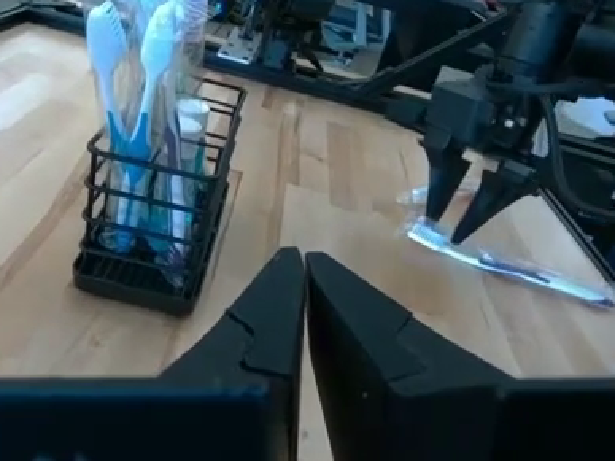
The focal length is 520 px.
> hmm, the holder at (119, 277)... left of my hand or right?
I'm going with left.
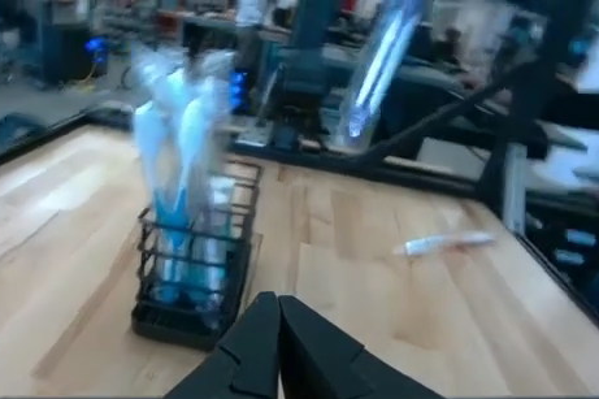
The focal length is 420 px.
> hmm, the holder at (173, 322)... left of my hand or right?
I'm going with left.
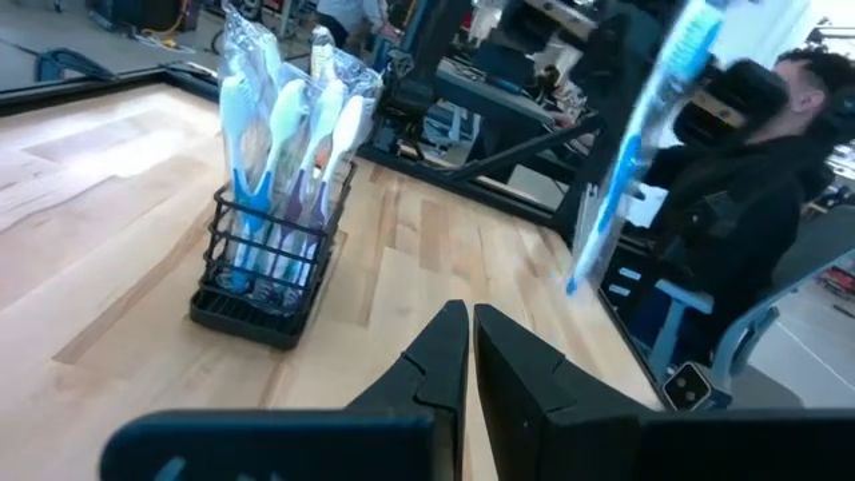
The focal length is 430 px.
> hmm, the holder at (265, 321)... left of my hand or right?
I'm going with left.
